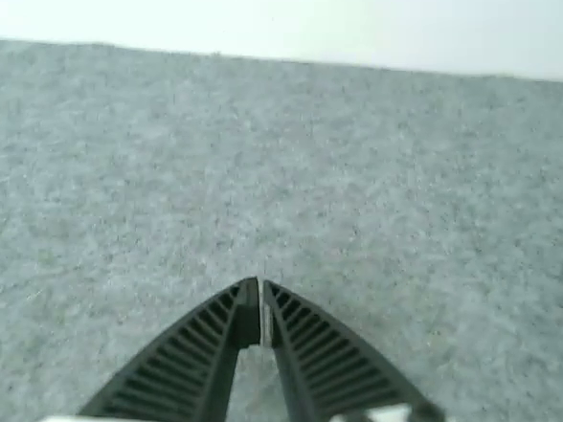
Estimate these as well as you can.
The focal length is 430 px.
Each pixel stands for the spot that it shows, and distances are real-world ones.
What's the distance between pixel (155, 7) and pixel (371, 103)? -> ~22.2 cm
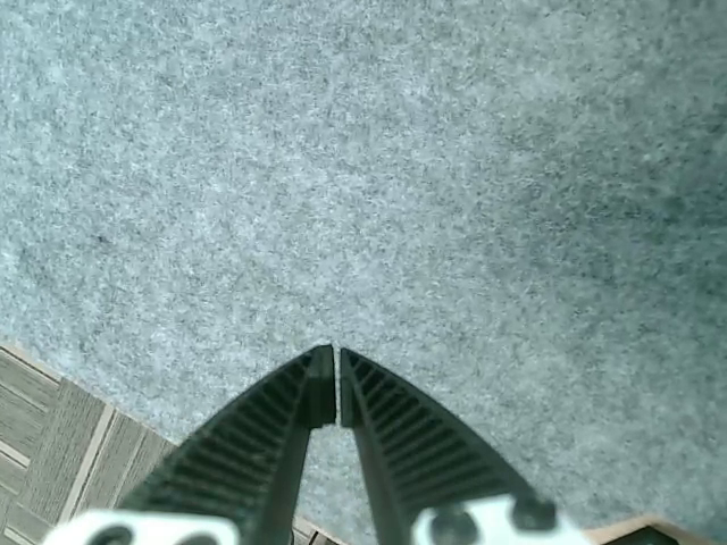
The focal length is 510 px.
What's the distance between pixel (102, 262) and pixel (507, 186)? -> ~19.1 cm
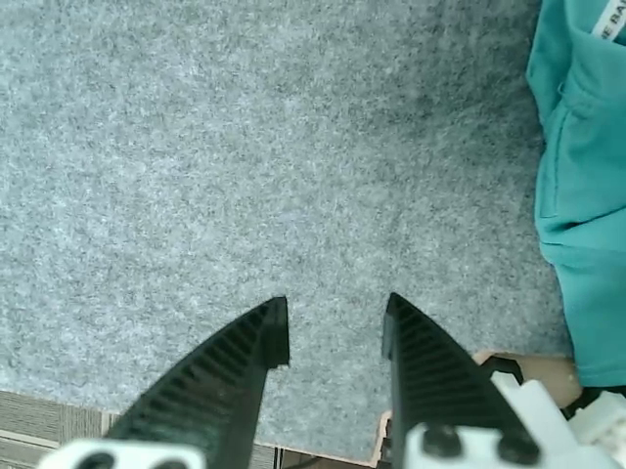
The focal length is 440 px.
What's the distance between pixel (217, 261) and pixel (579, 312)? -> ~18.1 cm
